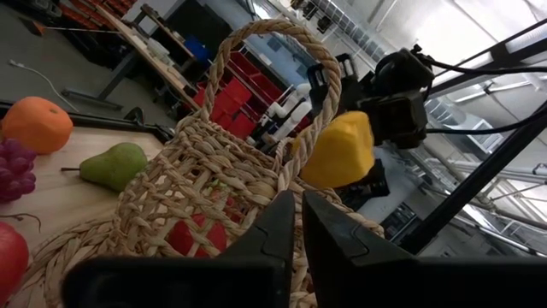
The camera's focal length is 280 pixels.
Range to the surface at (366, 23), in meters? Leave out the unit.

3.2

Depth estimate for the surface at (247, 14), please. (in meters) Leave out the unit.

4.2

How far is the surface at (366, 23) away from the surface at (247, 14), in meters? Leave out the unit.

1.9

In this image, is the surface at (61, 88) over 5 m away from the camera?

no

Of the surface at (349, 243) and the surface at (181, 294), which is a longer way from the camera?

surface at (349, 243)

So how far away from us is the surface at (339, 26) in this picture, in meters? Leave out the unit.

3.6

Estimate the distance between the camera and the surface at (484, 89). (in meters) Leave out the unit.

2.7

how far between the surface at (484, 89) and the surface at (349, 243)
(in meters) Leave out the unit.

3.3

